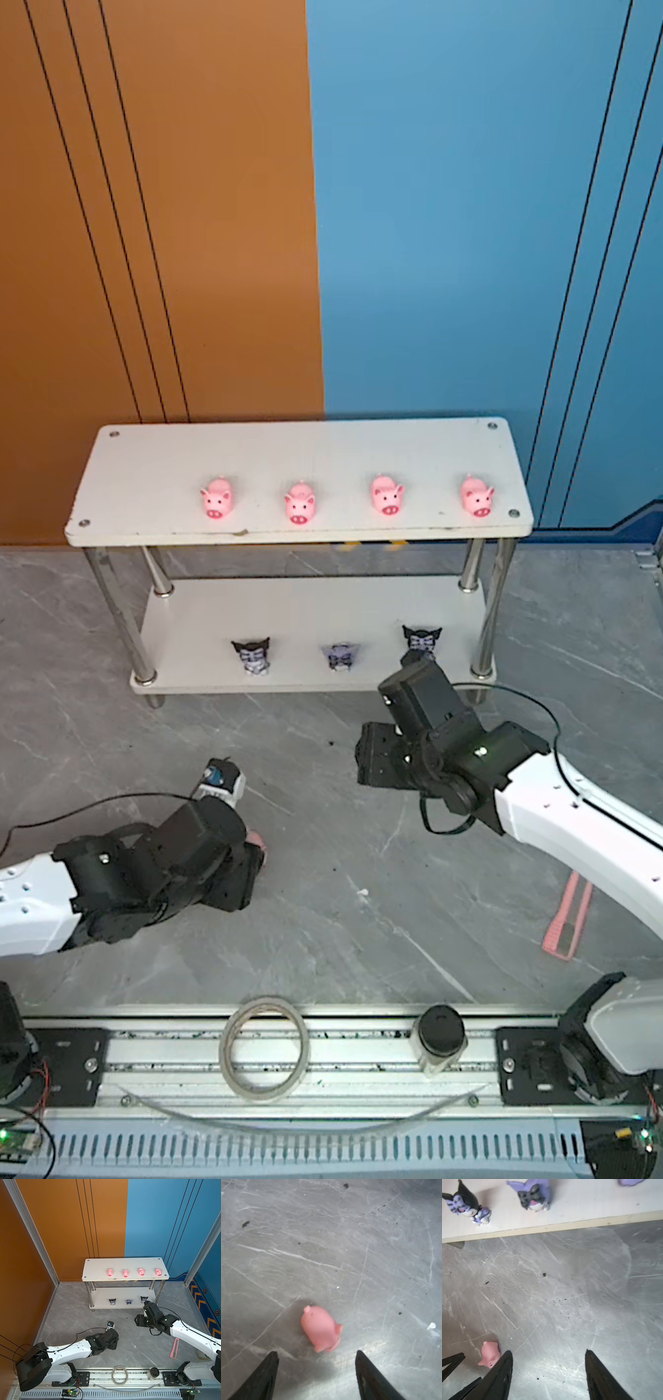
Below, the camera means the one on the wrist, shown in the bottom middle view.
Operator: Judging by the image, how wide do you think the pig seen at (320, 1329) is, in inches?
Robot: 1.2 in
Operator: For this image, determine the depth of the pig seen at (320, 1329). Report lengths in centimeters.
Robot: 11.5 cm
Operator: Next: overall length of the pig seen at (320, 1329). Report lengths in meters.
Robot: 0.045 m
